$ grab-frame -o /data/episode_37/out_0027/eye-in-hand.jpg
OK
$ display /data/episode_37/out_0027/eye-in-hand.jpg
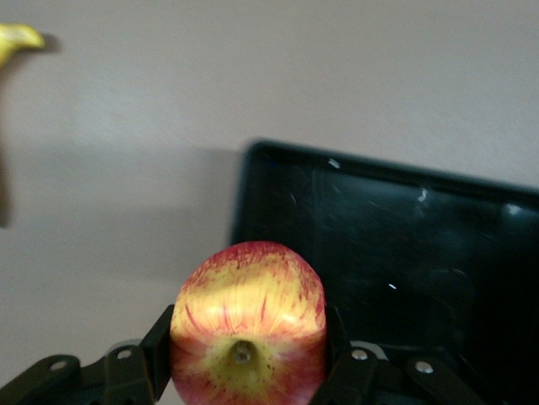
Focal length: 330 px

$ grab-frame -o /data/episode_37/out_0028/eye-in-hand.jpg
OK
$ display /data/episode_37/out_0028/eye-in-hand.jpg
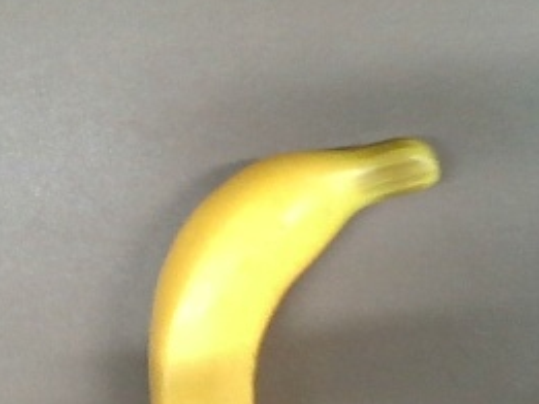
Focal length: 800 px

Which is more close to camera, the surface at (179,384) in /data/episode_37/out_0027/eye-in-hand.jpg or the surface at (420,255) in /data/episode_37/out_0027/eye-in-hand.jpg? the surface at (179,384) in /data/episode_37/out_0027/eye-in-hand.jpg
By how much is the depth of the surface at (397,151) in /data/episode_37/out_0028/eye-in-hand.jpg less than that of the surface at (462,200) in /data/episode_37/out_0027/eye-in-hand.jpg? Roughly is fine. 6 cm
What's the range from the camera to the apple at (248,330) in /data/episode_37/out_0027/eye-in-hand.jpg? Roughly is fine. 12 cm
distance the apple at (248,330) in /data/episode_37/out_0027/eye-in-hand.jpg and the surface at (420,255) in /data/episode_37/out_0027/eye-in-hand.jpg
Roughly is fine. 25 cm
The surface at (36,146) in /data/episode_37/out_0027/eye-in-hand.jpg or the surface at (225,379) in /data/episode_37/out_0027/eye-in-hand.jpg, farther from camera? the surface at (36,146) in /data/episode_37/out_0027/eye-in-hand.jpg
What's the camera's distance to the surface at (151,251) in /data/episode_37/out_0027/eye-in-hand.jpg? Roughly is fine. 33 cm
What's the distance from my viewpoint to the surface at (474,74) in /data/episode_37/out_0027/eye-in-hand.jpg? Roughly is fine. 30 cm
